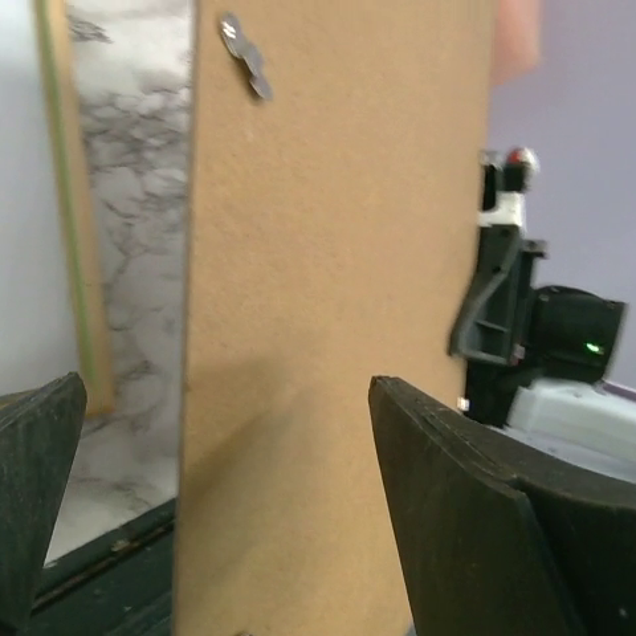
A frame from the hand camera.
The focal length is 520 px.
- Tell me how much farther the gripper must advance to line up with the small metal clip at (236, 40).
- about 5.6 centimeters
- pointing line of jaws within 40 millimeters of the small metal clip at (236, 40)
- no
